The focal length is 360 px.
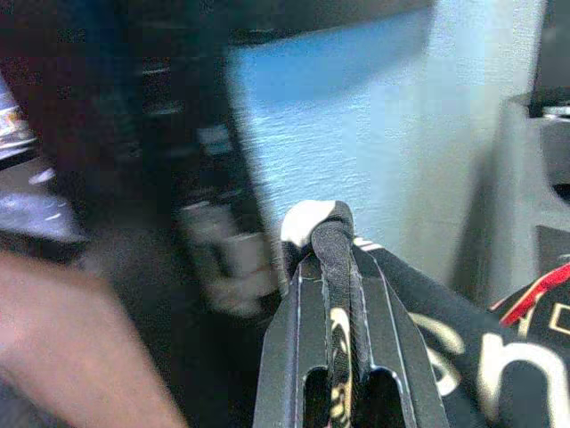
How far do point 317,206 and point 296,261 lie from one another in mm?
17

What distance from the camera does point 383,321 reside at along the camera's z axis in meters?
0.074

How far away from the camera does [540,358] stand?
79 mm

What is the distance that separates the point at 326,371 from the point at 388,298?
2.3cm

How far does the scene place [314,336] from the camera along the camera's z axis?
72 mm

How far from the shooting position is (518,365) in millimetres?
79

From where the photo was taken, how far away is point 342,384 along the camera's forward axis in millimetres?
74

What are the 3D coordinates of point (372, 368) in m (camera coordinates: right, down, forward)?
(0.016, 0.028, 0.067)

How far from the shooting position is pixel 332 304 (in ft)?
0.273

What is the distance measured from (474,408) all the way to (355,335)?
34 millimetres

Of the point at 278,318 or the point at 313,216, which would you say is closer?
the point at 278,318

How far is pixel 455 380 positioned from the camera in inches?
3.37

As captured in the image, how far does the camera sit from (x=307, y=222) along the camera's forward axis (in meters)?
0.100

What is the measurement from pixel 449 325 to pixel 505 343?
0.041 ft

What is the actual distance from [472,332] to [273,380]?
0.051m

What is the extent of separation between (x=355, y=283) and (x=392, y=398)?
25mm

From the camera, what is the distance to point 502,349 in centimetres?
8.2

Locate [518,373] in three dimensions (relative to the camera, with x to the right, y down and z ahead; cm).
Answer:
(5.0, 3.4, 7.9)

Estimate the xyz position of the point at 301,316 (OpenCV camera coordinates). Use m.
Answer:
(0.003, 0.021, 0.076)
